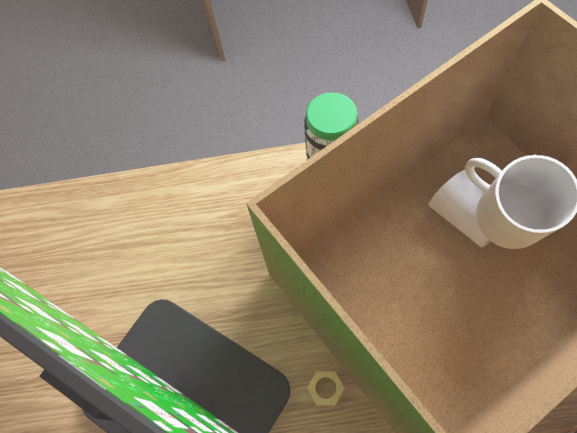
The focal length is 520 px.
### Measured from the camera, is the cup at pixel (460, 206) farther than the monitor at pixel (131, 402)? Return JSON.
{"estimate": true}

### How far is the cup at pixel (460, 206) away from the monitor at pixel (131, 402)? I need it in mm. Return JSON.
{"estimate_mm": 496}

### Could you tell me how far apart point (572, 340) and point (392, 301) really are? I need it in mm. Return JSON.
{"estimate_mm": 207}

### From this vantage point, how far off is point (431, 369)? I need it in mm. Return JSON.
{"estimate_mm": 629}

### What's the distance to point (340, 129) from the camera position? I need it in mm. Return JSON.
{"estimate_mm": 603}

